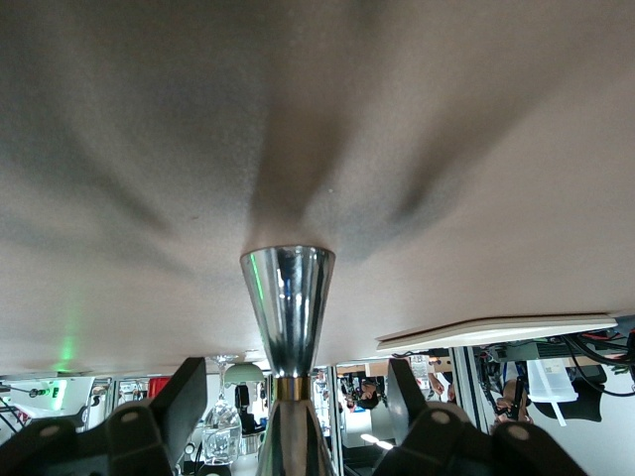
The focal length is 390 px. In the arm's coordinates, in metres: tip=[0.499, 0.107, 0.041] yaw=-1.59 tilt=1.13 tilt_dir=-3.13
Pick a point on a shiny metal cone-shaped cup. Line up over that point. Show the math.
Shiny metal cone-shaped cup: at (288, 278)
Spot straight below the gripper: (289, 270)
Offset right in the image: about 0.001 m
Offset up in the image: about 0.032 m, ignoring height (the point only appears below the landing spot because of the viewpoint)
Image right, in the arm's axes = (cos(yaw), sin(yaw)) = (cos(-1.59), sin(-1.59)) = (-0.019, -1.000)
Image up, in the arm's axes = (-sin(yaw), cos(yaw)) = (1.000, -0.019)
Move = offset right * image right + offset up * image up = 0.001 * (-0.019, -1.000) + 0.032 * (1.000, -0.019) = (0.032, -0.002) m
Goal = tip + move = (0.499, 0.107) + (0.032, -0.002) = (0.531, 0.105) m
Distance to move = sqrt(0.032^2 + (-0.002)^2) = 0.032 m
Lined up to begin with (within 0.02 m)? 0.032 >= 0.02, so no
